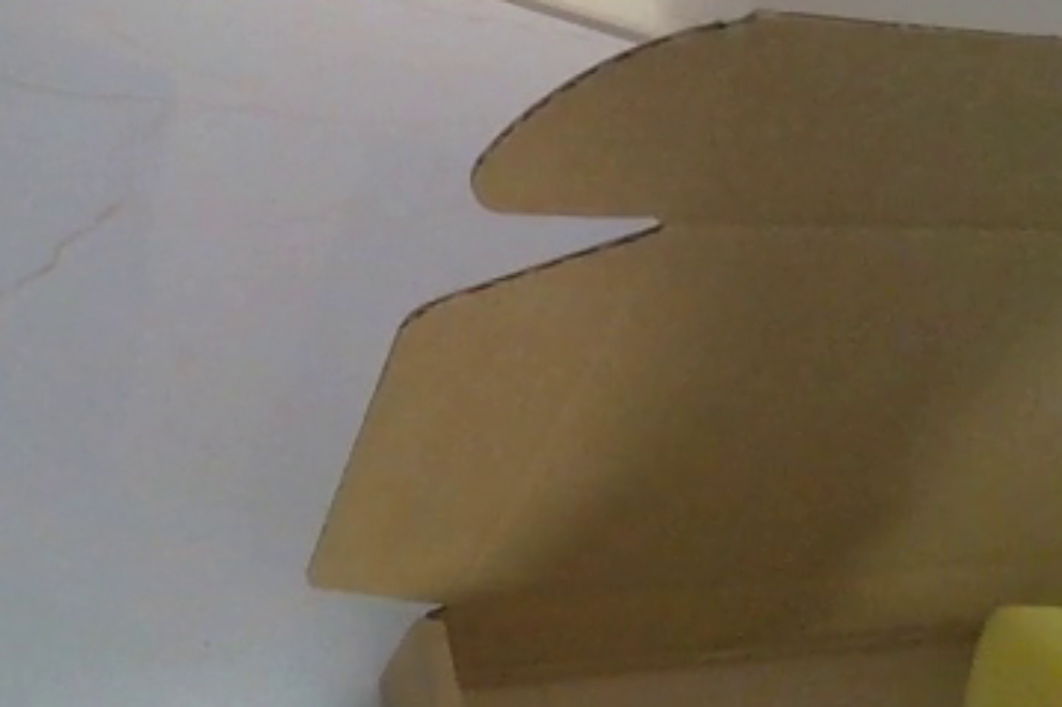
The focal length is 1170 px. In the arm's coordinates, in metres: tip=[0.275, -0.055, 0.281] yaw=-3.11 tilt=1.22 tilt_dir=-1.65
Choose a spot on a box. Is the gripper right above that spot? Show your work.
Box: pixel (945, 335)
Spot straight below the gripper: below the image
Offset right in the image ~ 0.160 m
Offset up in the image ~ 0.128 m
Image right, in the arm's axes = (cos(yaw), sin(yaw)) = (cos(-3.11), sin(-3.11)) = (-1.000, -0.032)
Image up, in the arm's axes = (-sin(yaw), cos(yaw)) = (0.032, -1.000)
Move = offset right * image right + offset up * image up = 0.160 * (-1.000, -0.032) + 0.128 * (0.032, -1.000) = (-0.156, -0.133) m
New position = tip + move = (0.275, -0.055) + (-0.156, -0.133) = (0.119, -0.188) m
Length of the move = sqrt((-0.156)**2 + (-0.133)**2) = 0.205 m
Lined up (within 0.02 m)? 0.205 >= 0.02, so no
